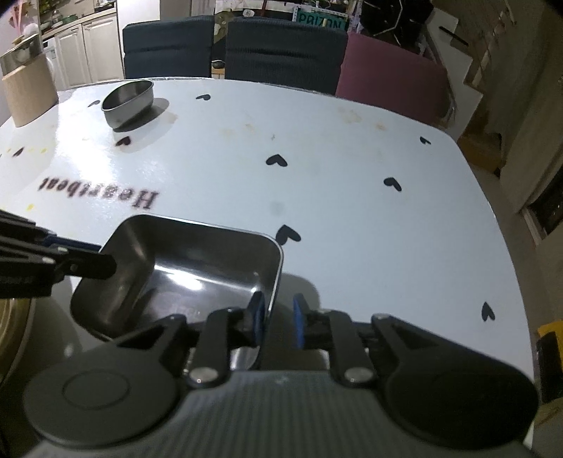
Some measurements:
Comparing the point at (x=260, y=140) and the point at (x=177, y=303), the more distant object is the point at (x=260, y=140).
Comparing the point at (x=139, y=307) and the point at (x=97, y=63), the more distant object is the point at (x=97, y=63).
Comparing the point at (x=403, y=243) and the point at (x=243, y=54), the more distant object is the point at (x=243, y=54).
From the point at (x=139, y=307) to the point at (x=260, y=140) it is 10.5in.
